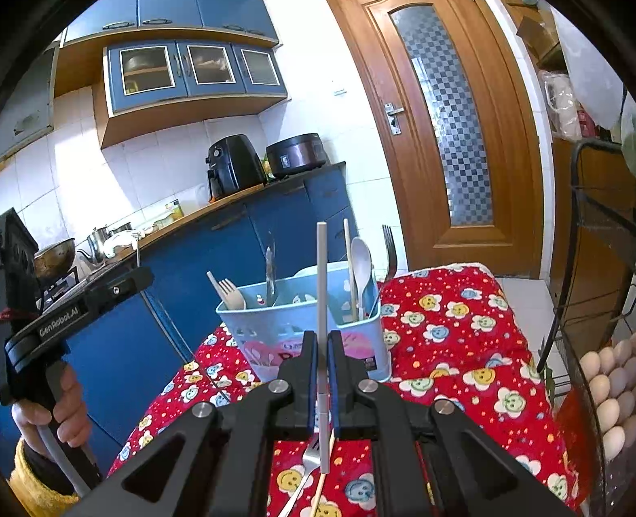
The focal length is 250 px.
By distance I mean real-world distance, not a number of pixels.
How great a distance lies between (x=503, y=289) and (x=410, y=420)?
1443mm

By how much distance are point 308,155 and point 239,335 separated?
3.735 ft

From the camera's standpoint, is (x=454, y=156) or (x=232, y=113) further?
(x=232, y=113)

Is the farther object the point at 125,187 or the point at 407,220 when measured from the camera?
the point at 407,220

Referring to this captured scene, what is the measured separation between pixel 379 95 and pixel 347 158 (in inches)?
17.43

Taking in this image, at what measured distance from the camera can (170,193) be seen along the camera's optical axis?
1.08 m

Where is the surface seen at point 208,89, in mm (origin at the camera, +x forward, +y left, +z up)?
(891, 514, 809)

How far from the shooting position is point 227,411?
0.212 feet

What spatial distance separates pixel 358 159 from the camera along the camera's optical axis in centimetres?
137.0

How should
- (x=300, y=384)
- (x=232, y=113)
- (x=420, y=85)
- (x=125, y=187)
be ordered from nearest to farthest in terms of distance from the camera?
(x=300, y=384) → (x=125, y=187) → (x=420, y=85) → (x=232, y=113)

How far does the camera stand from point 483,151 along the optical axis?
0.96 metres

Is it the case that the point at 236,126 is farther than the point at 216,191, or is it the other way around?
the point at 236,126

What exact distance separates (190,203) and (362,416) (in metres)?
1.34

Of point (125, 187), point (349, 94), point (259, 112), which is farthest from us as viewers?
point (259, 112)

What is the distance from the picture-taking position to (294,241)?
3.597ft

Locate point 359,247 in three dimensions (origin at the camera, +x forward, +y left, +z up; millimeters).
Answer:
(266, -45, 12)

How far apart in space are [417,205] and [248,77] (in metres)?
1.20

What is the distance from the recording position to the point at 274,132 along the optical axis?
61.16 inches

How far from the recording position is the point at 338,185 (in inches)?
55.30

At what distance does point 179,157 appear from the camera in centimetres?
110.5

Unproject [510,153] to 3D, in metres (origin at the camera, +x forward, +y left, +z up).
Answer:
(0.875, -0.948, 0.544)

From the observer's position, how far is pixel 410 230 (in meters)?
1.37

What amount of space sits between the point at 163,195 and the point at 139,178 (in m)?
0.17
